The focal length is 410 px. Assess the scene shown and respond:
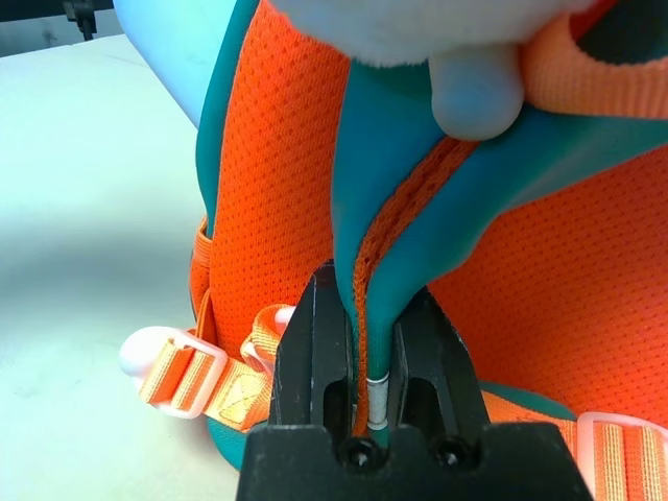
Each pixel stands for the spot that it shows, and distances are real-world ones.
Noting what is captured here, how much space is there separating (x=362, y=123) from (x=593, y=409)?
11.4 centimetres

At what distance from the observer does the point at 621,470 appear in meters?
0.117

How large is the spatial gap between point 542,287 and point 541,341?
0.065 ft

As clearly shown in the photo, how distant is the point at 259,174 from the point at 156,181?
306mm

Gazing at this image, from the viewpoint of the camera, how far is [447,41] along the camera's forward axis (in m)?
0.060

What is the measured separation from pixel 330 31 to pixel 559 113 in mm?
39

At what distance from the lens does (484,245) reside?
122 mm

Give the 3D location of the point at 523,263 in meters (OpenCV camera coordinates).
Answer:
(0.059, 0.004, 0.123)

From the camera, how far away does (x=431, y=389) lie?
7.9 centimetres

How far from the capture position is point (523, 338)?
0.133 metres

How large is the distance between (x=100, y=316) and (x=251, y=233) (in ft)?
0.586

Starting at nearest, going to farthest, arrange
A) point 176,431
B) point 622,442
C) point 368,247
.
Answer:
point 368,247 < point 622,442 < point 176,431

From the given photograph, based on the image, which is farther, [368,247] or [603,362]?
[603,362]

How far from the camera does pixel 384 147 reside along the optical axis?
7.7cm

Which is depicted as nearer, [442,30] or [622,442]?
[442,30]

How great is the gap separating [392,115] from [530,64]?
23 millimetres

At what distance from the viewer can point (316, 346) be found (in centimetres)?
8.6

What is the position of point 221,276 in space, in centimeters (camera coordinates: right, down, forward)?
(-3.5, 0.9, 13.6)

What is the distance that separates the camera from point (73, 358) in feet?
0.741

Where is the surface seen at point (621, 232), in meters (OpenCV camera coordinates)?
(0.082, -0.005, 0.113)

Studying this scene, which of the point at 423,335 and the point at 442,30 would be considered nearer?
the point at 442,30

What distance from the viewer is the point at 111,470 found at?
0.594 feet

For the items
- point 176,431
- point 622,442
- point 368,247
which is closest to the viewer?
point 368,247
